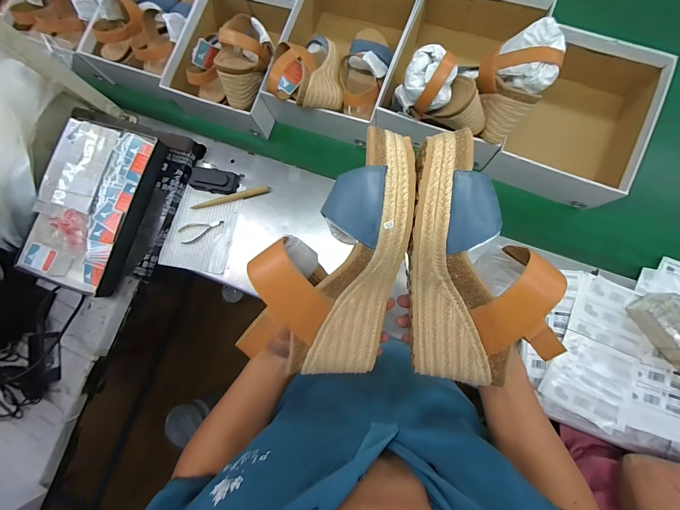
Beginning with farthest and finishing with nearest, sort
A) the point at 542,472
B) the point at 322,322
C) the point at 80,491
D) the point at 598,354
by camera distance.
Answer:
the point at 80,491
the point at 598,354
the point at 542,472
the point at 322,322

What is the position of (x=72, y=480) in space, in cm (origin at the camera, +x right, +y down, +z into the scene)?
(-104.3, 88.0, 116.7)

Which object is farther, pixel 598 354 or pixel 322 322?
pixel 598 354

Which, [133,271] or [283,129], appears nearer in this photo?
[133,271]

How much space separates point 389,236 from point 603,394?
584mm

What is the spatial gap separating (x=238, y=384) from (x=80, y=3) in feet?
2.881

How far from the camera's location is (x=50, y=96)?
0.624 meters

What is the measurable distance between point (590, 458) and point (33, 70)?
4.166ft

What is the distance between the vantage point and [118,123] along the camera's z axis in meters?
0.682

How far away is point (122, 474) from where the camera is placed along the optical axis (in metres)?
1.299

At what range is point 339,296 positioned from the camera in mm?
273

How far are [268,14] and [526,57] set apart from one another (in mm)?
547

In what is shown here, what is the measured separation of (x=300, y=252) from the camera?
0.983 ft

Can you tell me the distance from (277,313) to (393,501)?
15.9cm

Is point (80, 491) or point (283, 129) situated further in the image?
point (80, 491)

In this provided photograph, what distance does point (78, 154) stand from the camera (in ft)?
2.124

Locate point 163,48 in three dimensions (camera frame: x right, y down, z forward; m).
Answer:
(-0.397, -0.463, 0.671)

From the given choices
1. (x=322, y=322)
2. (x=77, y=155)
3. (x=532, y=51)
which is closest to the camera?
(x=322, y=322)

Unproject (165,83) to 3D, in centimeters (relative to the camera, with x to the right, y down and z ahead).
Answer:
(-36.8, -36.3, 63.1)

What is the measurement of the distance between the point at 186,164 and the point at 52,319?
1.625 feet

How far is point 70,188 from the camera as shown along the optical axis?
0.635 metres

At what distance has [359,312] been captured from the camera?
28.2 cm

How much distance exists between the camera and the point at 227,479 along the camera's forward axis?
237mm
